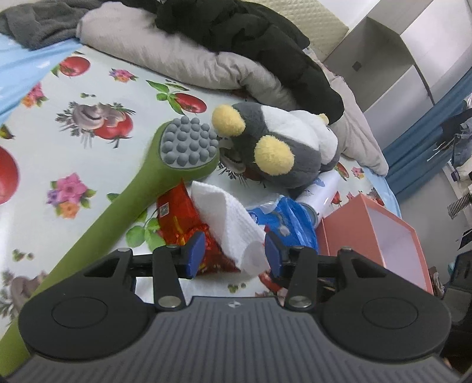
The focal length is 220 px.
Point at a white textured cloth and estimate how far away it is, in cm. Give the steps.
Pixel: (239, 237)
Edges: (214, 238), (247, 212)
Span in pixels = √((247 − 214)² + (238 − 212)²) = 42 px
Physical span ≈ 4.2 cm
Distance = focal length × physical span ÷ span in pixels = 220 × 4.2 ÷ 42 = 22.0 cm
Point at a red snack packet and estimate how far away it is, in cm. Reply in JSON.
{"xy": [179, 220], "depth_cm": 23.1}
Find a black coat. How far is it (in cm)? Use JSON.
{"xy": [250, 29], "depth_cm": 44.4}
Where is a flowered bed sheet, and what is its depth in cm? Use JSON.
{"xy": [74, 141], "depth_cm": 23.2}
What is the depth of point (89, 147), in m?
0.24
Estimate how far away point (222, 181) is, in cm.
34.3
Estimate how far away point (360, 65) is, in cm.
170.7
